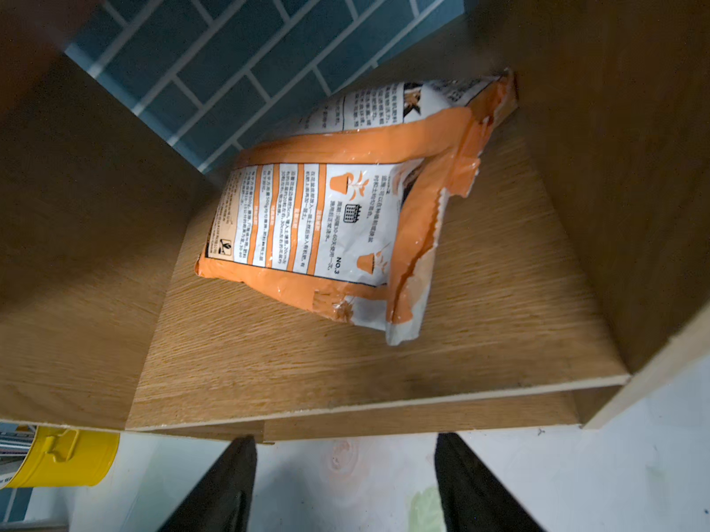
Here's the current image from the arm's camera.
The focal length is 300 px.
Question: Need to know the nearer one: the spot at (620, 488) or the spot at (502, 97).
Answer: The spot at (502, 97) is closest.

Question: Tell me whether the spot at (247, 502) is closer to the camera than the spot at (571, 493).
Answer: yes

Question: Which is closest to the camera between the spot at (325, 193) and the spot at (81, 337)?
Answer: Pretty sure it's the spot at (325, 193).

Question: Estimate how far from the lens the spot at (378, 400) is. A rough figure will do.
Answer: Roughly 0.14 meters from the viewpoint.

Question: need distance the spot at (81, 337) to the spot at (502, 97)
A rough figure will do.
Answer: About 0.30 meters apart.

